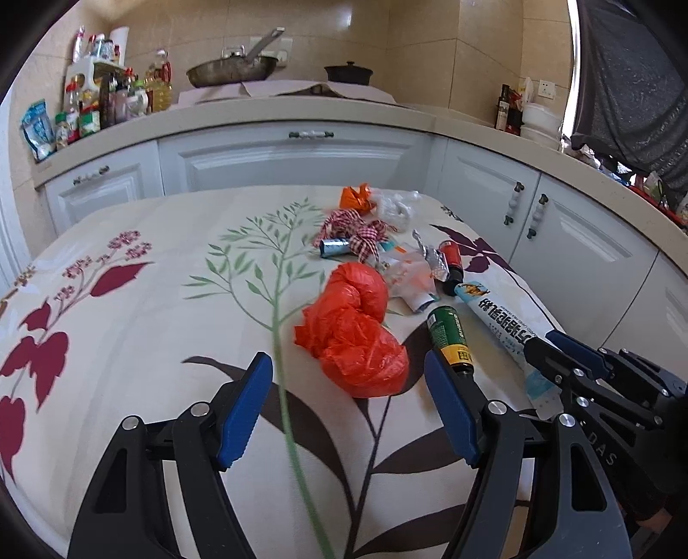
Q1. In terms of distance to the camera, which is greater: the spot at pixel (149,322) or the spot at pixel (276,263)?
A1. the spot at pixel (276,263)

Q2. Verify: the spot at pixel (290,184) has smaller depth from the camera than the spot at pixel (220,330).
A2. no

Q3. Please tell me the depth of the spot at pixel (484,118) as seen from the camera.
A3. 81.2 centimeters

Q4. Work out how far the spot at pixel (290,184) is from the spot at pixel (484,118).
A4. 84.6 centimeters

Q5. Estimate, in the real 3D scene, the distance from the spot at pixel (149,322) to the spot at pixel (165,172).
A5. 53.4 centimeters

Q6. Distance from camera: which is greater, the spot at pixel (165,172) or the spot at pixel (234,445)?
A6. the spot at pixel (165,172)

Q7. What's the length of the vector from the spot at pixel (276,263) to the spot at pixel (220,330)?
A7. 9.1 centimeters

